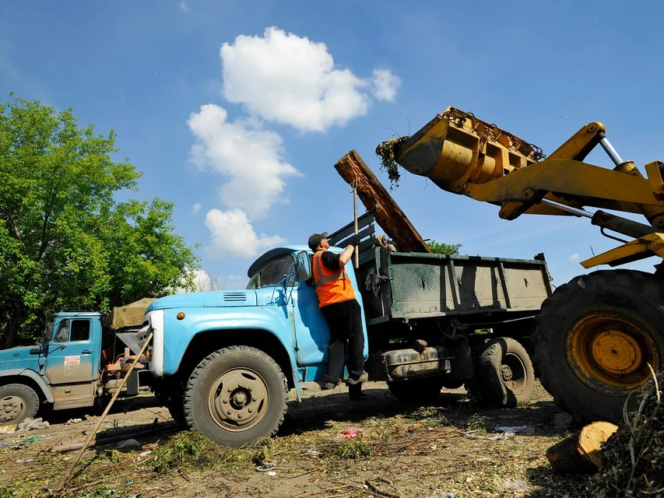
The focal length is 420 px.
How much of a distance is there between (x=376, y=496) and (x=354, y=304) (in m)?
2.37

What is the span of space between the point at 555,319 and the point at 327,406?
4394 millimetres

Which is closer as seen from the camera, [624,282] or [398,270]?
[624,282]

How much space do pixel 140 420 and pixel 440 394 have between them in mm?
5726

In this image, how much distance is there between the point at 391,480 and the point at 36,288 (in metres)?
13.3

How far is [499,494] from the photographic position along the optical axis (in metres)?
2.86

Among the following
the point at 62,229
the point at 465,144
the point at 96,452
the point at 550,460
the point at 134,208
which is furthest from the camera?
the point at 134,208

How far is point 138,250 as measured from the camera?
1424 centimetres

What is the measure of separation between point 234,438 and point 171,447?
0.61m

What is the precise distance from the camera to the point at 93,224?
1484 centimetres

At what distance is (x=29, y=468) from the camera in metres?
4.31

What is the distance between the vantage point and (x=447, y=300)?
6.02m

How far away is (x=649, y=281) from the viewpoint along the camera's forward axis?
3946 mm

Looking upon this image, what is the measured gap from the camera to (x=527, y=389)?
651 centimetres

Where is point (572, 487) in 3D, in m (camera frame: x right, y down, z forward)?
(1.60, 1.59, 2.85)

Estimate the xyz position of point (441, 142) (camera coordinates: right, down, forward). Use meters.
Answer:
(1.42, -1.39, 5.50)

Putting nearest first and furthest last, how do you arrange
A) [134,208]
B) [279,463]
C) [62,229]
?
1. [279,463]
2. [62,229]
3. [134,208]

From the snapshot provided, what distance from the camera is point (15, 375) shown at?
327 inches

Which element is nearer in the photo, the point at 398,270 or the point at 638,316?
the point at 638,316

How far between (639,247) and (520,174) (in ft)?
5.46

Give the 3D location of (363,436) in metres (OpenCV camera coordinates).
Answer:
(0.36, 2.13, 4.80)

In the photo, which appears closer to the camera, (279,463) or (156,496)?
(156,496)

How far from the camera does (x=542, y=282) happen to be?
24.7 feet
